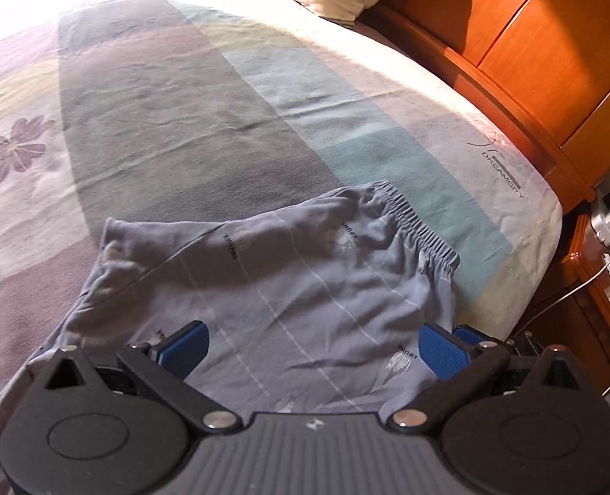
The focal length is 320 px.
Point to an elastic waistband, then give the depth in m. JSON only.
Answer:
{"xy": [422, 233], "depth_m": 0.290}

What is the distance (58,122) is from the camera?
0.862 ft

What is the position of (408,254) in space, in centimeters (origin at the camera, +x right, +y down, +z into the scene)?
(9.6, 0.7, 29.1)

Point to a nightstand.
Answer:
(595, 285)

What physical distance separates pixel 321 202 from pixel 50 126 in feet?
1.032

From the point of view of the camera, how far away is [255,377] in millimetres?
206

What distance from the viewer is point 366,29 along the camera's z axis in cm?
67.4

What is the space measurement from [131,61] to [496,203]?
56.2 cm

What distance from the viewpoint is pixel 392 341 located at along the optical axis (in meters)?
0.251

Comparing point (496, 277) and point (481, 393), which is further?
point (496, 277)

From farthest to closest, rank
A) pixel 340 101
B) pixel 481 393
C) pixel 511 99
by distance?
pixel 511 99 > pixel 340 101 > pixel 481 393

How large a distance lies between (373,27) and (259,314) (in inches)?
31.78

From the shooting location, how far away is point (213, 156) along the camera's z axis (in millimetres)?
298

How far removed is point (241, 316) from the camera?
0.224m

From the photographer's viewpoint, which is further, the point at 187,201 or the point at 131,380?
the point at 187,201

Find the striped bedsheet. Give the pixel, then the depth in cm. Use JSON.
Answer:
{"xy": [179, 130], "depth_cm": 30.4}

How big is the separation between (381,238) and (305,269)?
0.273 ft

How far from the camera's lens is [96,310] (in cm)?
18.0

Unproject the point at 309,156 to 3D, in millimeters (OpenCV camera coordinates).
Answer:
(5, -99, 340)

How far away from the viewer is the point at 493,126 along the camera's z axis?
0.587m
